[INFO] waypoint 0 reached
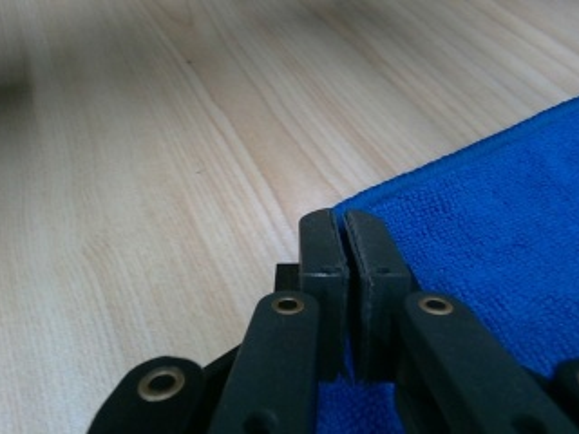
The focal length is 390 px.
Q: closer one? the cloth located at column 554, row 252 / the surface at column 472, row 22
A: The cloth located at column 554, row 252 is closer to the camera.
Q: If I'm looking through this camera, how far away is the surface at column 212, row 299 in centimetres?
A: Around 12.4 cm.
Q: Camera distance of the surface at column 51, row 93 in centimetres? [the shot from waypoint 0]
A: 18.3 cm from the camera.
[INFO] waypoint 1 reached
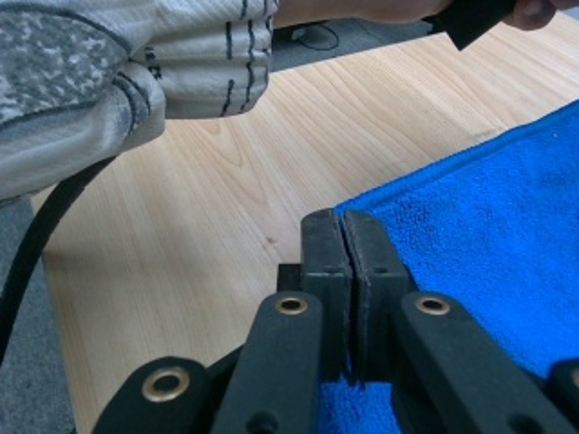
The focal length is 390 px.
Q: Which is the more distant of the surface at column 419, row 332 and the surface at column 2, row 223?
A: The surface at column 2, row 223, I'd say.
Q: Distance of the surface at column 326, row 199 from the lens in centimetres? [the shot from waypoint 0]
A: I'd say 13.8 cm.
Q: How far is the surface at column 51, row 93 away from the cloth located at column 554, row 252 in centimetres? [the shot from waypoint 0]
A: Approximately 20.7 cm.
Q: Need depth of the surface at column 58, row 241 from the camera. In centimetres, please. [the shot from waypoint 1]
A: It's about 22.9 cm away.
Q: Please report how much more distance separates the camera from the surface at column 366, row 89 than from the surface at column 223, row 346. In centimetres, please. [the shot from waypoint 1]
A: About 15.1 cm.
